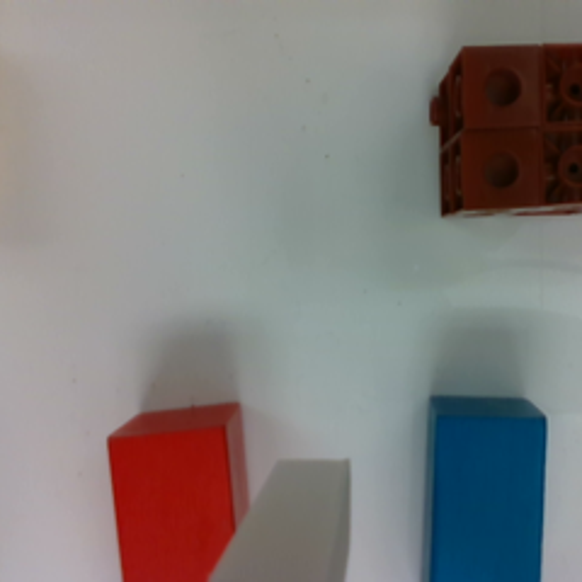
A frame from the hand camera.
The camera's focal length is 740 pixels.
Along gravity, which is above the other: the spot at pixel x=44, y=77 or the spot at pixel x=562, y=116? The spot at pixel x=562, y=116
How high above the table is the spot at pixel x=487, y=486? 2.8 cm
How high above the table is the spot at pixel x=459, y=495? 2.8 cm
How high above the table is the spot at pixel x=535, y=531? 2.8 cm
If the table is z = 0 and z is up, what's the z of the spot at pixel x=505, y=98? 3.5 cm
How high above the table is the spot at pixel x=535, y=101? 3.8 cm
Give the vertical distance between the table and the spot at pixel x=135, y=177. 0.0 cm
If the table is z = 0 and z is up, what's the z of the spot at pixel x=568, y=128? 3.8 cm
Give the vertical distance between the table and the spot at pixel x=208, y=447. 2.8 cm
